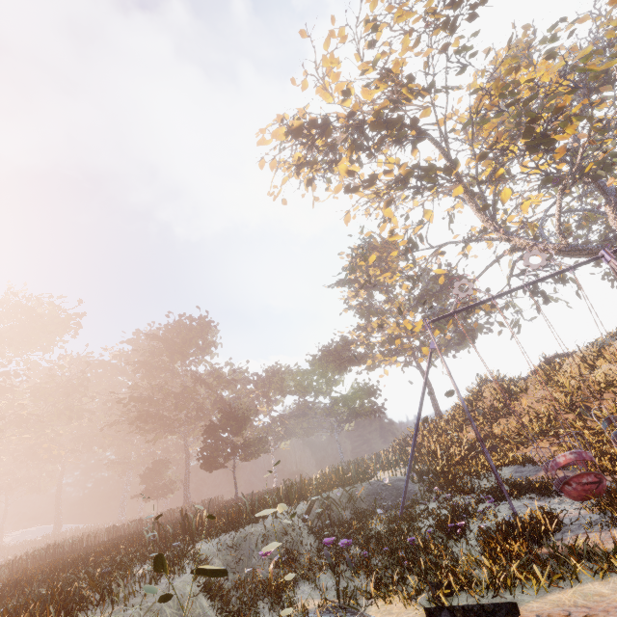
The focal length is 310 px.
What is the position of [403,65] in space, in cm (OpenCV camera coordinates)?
(582, -1492, 1891)

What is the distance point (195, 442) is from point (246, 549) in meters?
67.5

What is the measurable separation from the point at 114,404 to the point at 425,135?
56776mm

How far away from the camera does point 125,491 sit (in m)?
55.6

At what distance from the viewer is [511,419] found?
20484 millimetres

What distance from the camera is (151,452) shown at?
55094mm

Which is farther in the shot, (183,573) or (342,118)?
(342,118)

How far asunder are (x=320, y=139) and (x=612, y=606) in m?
22.4

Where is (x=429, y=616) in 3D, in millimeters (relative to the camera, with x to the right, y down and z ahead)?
(1694, 4314, 4320)

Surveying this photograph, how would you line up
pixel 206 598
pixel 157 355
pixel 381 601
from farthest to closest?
pixel 157 355, pixel 206 598, pixel 381 601

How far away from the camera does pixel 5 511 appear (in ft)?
184

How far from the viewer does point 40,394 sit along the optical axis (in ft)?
139

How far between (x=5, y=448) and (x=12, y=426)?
39.5 feet

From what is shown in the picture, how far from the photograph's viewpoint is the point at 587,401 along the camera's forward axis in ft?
50.6

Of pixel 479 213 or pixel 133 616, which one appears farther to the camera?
pixel 479 213

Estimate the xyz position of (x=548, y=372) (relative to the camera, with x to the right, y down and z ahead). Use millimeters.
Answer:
(16466, 4406, 21203)

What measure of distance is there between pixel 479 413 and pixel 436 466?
3.53m

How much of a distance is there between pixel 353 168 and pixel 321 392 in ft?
111

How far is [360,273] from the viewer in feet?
160

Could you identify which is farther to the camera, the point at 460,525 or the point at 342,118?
the point at 342,118

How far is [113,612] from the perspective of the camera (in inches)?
198

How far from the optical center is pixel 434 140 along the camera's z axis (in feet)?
71.6

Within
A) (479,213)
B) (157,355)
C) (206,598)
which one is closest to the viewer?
(206,598)
